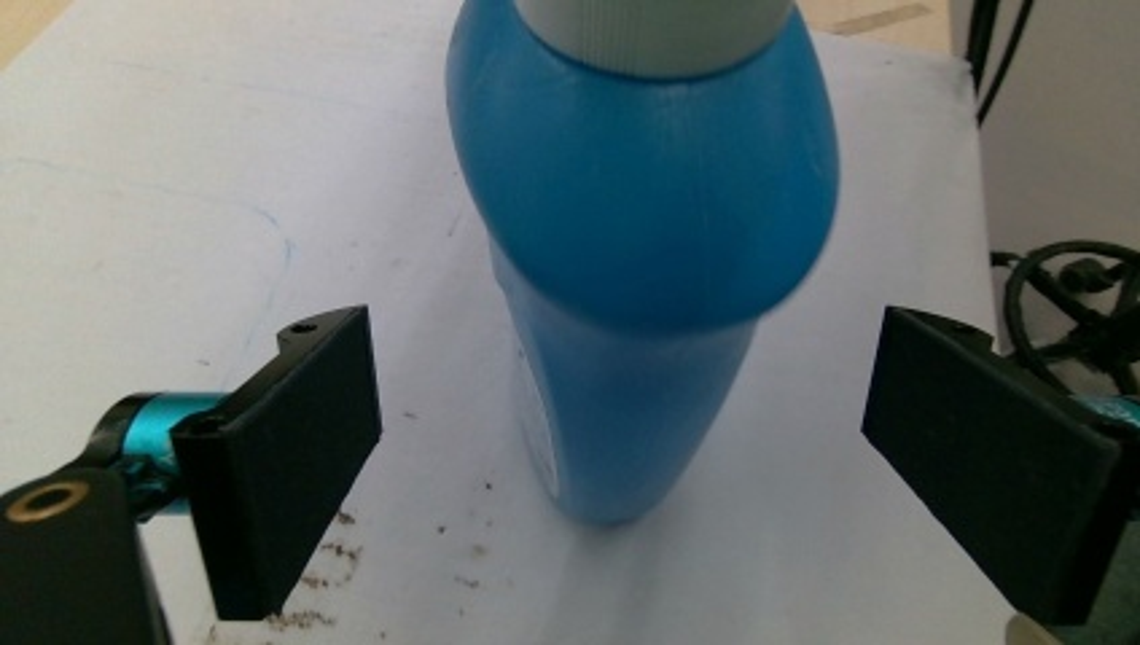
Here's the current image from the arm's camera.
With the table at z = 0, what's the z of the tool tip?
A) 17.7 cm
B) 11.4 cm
B)

